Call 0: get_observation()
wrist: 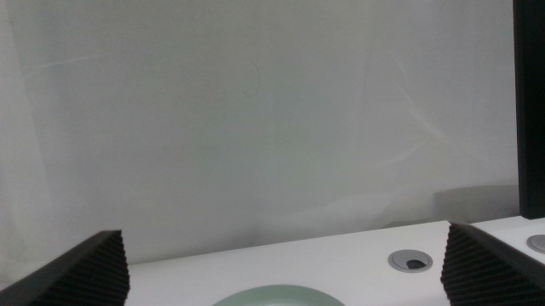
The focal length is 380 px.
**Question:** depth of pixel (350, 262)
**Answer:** 54.0 centimetres

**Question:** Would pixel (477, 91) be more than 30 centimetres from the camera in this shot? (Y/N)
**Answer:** Y

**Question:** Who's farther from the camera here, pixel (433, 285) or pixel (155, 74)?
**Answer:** pixel (155, 74)

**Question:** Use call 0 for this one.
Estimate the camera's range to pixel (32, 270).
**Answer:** 59.1 centimetres

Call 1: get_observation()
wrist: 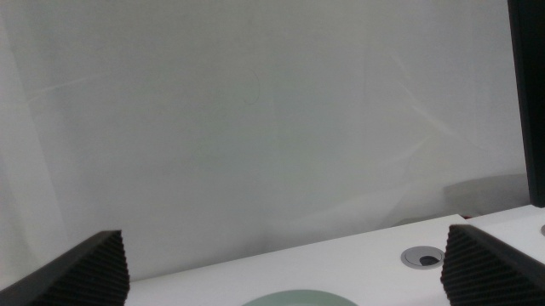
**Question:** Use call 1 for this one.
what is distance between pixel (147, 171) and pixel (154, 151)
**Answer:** 3.3 centimetres

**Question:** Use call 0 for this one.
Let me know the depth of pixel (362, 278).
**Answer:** 49.8 centimetres

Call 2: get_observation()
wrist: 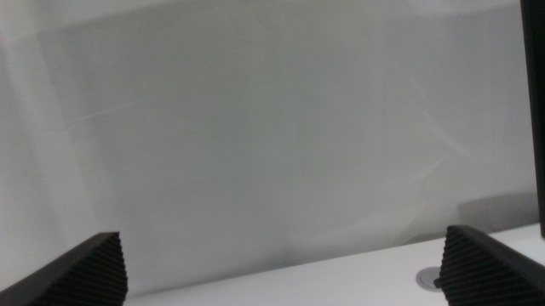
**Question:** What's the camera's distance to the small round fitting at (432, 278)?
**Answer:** 55.7 centimetres

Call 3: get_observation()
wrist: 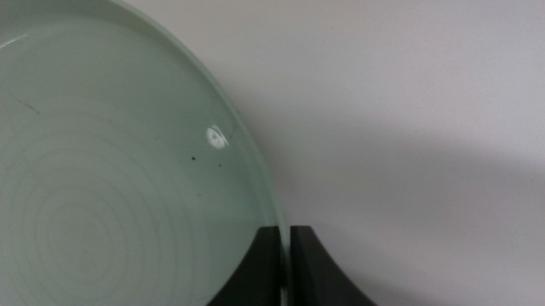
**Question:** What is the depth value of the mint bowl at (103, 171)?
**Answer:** 13.3 centimetres

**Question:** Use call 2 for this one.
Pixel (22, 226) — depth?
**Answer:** 59.7 centimetres

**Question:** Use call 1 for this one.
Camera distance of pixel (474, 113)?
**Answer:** 64.9 centimetres

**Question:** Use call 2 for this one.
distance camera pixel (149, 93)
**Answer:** 56.3 centimetres

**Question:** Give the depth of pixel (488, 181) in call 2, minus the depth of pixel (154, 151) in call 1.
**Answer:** 11.0 centimetres

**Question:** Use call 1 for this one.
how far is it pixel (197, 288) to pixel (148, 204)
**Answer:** 14.6 centimetres

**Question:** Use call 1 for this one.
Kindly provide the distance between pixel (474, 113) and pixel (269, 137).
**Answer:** 35.2 centimetres

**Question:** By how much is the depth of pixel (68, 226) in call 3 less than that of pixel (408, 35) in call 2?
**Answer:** 45.0 centimetres

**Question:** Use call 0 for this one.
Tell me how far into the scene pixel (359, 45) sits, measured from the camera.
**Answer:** 58.3 centimetres

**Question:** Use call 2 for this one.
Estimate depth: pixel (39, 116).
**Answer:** 55.3 centimetres

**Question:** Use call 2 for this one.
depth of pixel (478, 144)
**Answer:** 66.0 centimetres

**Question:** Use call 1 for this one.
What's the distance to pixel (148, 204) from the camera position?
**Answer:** 58.8 centimetres

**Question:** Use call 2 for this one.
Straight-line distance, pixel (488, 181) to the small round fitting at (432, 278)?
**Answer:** 23.7 centimetres

